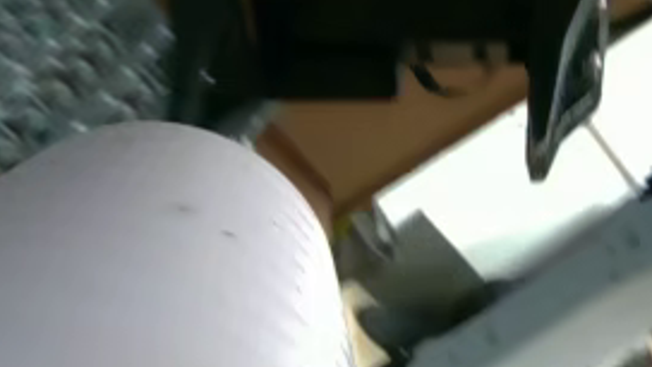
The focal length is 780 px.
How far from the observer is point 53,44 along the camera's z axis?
0.647 meters

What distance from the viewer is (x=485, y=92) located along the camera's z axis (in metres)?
0.946

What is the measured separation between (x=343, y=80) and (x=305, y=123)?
0.719 meters

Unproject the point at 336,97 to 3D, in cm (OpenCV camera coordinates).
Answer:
(0.4, -3.1, 28.1)

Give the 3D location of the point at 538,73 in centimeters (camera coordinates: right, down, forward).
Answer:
(5.5, -2.9, 19.9)

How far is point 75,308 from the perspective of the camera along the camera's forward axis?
0.206 ft

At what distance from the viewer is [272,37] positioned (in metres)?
0.275

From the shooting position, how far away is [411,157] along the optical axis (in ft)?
3.284

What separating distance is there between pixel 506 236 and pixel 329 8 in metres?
2.569

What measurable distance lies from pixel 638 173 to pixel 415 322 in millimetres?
946

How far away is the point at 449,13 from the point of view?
0.258 meters

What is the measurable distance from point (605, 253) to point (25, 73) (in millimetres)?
444

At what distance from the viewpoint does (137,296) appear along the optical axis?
68 millimetres

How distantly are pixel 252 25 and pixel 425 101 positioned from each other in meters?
0.714

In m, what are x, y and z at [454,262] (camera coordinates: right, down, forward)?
(0.456, 0.277, 2.749)

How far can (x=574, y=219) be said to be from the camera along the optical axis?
2676mm

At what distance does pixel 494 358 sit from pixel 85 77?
407 mm

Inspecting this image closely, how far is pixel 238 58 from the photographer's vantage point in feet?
0.839
